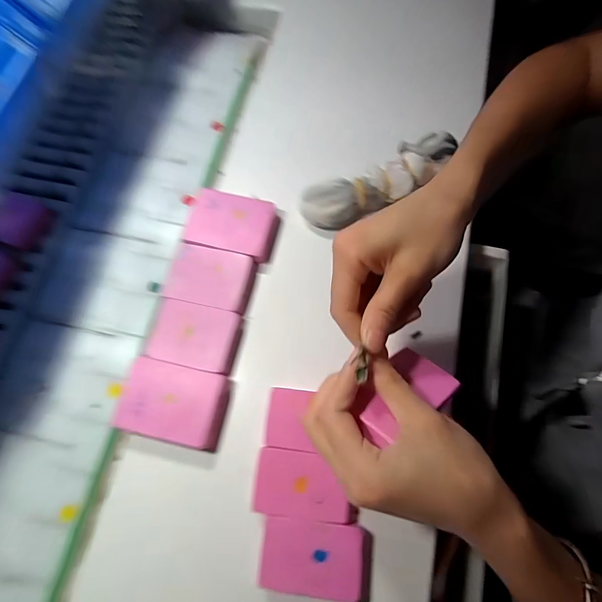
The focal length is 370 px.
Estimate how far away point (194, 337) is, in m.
0.311
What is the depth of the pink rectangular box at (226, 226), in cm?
35.0
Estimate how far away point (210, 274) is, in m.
0.329
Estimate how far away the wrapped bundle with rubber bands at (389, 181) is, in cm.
34.2
